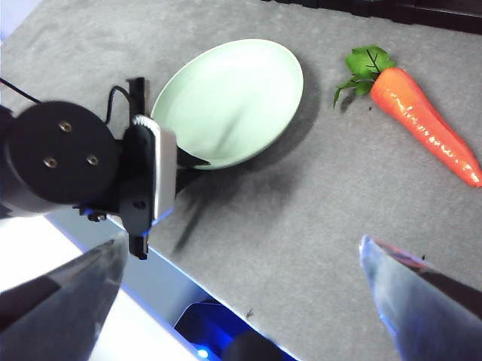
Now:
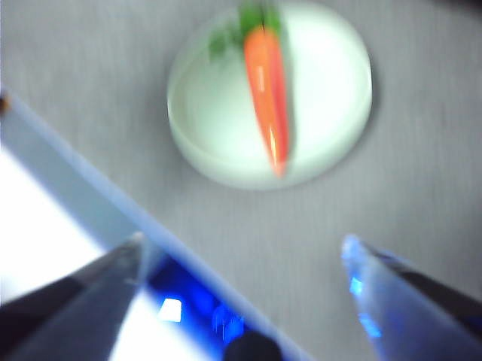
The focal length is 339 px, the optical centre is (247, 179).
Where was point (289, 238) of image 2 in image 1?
[255, 230]
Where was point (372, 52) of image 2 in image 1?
[308, 72]
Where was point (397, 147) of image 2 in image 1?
[334, 141]
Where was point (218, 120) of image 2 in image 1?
[192, 147]
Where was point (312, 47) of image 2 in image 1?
[260, 77]
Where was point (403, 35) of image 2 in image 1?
[331, 54]
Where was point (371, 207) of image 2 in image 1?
[318, 193]
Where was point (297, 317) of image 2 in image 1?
on the gripper
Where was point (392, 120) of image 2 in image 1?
[328, 121]
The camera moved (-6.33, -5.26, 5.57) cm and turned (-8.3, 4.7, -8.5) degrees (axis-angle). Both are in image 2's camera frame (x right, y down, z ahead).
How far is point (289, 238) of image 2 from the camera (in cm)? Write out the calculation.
Same point in image 1: (255, 230)
Lens distortion: small
Without the rotation = (255, 230) rotated by (8.3, -4.7, 8.5) degrees = (223, 179)
Parallax in x = 223 - 289 = -66 px
Pixels from centre = 223 - 247 = -24 px
Depth = (focal length * move right - pixels from centre * move ahead) / parallax = (339 * (-6.33) - (-24) * 5.57) / (-66) = (-2145.87 - (-133.68)) / (-66) = -2012.19 / (-66) = 30.5 cm
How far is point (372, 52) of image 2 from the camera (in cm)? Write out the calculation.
Same point in image 1: (308, 72)
Lens distortion: small
Without the rotation = (308, 72) rotated by (8.3, -4.7, 8.5) degrees = (302, 26)
Parallax in x = 302 - 372 = -70 px
Pixels from centre = 302 - 247 = 55 px
Depth = (focal length * move right - pixels from centre * move ahead) / parallax = (339 * (-6.33) - 55 * 5.57) / (-70) = (-2145.87 - 306.35) / (-70) = -2452.22 / (-70) = 35.0 cm
